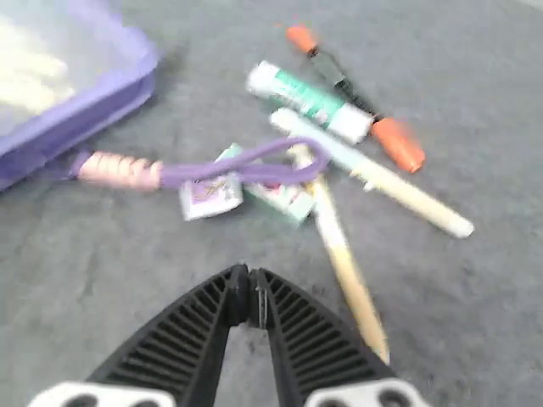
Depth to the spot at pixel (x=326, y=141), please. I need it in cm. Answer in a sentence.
The spot at pixel (x=326, y=141) lies at roughly 25.0 cm from the camera.
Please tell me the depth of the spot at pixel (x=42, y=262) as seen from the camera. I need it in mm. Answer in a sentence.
The distance between the lens and the spot at pixel (x=42, y=262) is 193 mm.
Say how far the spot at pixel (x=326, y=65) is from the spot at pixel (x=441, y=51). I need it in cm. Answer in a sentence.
As the crow flies, the spot at pixel (x=326, y=65) to the spot at pixel (x=441, y=51) is 10.6 cm.
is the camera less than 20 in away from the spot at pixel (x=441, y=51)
Yes
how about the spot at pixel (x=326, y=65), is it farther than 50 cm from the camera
No
